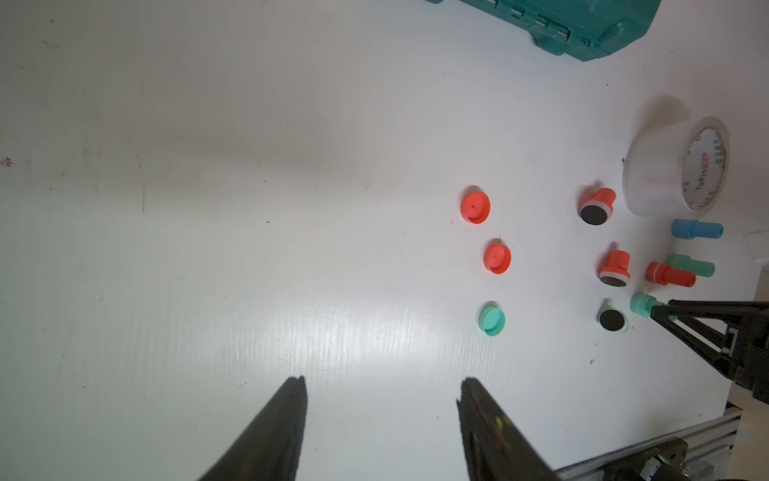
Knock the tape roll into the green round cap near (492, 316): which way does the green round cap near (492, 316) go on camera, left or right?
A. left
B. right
A

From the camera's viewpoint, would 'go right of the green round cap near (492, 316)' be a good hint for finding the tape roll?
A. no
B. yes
B

